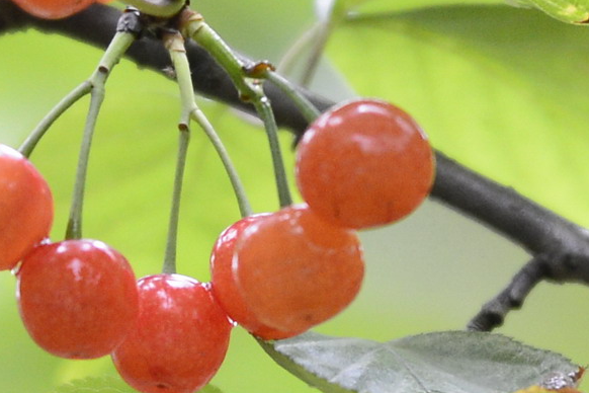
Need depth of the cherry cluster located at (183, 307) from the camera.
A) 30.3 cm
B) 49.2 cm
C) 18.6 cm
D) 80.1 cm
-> C)
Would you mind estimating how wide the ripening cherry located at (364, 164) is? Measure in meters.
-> 0.015 m.
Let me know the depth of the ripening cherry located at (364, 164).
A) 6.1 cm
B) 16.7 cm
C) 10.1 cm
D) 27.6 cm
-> B)
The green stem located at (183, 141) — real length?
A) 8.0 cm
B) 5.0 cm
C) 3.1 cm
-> C)
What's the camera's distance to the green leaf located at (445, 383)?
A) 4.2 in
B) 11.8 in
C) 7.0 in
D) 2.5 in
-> C)
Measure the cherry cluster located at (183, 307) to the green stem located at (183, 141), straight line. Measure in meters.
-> 0.023 m.
